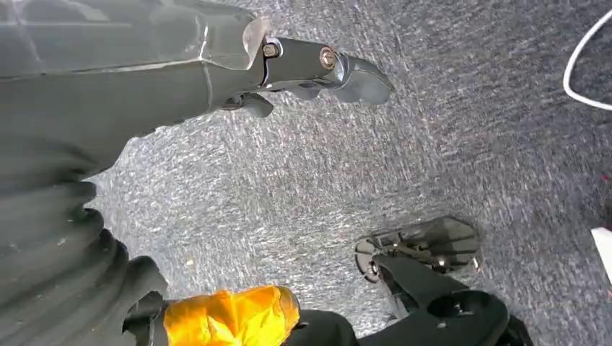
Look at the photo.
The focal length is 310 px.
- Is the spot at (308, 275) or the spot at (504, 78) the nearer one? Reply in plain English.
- The spot at (504, 78) is closer.
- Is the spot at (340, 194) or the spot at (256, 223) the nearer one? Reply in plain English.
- The spot at (340, 194) is closer.
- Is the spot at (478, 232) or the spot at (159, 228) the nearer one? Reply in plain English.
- The spot at (478, 232) is closer.
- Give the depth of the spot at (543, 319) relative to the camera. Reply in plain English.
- It's roughly 48.2 centimeters from the lens.
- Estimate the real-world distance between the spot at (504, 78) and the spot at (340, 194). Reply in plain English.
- Close to 34.1 centimeters.
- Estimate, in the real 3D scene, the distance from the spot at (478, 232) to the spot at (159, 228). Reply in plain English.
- approx 81.8 centimeters
